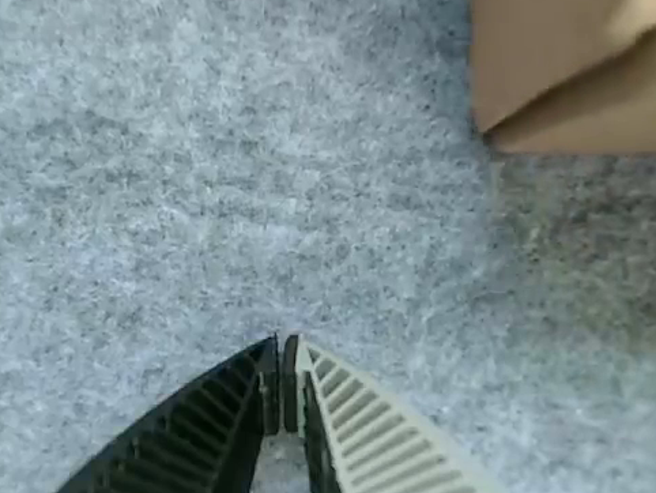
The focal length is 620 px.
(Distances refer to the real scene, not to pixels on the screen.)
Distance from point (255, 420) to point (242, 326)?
1.7 cm
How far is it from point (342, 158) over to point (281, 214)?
1.5 cm
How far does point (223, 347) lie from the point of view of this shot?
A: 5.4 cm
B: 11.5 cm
B
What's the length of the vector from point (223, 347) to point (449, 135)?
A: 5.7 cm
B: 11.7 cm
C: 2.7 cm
A
